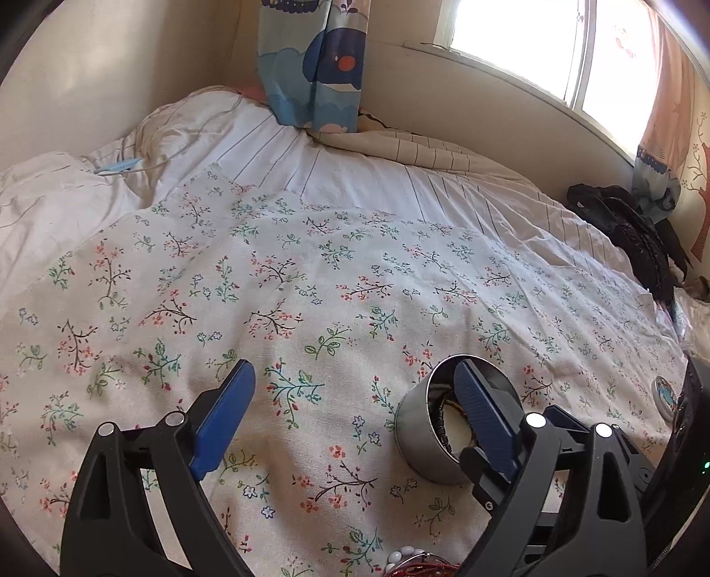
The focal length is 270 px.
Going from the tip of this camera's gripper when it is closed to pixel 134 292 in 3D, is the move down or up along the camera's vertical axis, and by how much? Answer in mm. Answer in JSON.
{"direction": "up", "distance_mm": 31}

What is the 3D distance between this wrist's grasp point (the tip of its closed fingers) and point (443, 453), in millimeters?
90

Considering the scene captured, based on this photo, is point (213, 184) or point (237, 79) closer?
point (213, 184)

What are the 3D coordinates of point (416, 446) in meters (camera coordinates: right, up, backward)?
(0.045, -0.110, -0.165)

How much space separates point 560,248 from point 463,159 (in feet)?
1.29

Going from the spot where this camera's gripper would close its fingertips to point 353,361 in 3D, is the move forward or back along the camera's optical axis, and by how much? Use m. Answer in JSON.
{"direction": "forward", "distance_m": 0.090}

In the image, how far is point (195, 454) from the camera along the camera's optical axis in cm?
6.3

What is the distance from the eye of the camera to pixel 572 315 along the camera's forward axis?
1.084ft

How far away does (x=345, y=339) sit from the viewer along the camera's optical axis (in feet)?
0.76

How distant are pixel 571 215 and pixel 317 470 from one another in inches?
35.00

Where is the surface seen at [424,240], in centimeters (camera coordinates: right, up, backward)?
(11.9, 7.9, -43.5)

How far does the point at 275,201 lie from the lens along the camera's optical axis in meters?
0.43

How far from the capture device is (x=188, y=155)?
408mm

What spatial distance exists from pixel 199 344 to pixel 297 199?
13.00 inches

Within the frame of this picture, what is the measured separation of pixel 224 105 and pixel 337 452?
2.431 feet

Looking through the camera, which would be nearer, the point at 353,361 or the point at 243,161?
the point at 353,361

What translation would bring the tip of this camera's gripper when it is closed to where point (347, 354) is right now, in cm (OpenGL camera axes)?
(-0.4, -1.9, -9.2)

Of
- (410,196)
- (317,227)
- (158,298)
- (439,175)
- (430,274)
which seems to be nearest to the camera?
(158,298)

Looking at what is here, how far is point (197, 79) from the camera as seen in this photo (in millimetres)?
615

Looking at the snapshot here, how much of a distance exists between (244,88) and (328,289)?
78.8 cm

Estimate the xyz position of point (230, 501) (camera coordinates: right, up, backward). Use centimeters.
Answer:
(-7.8, -13.6, -12.3)

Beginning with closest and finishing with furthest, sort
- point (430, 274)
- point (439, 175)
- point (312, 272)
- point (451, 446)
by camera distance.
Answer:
point (451, 446), point (312, 272), point (430, 274), point (439, 175)

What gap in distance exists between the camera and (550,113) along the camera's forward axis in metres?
0.69

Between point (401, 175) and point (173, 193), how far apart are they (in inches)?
20.53

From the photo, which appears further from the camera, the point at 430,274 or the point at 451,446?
the point at 430,274

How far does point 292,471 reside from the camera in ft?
0.47

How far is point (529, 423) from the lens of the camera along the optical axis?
0.07 metres
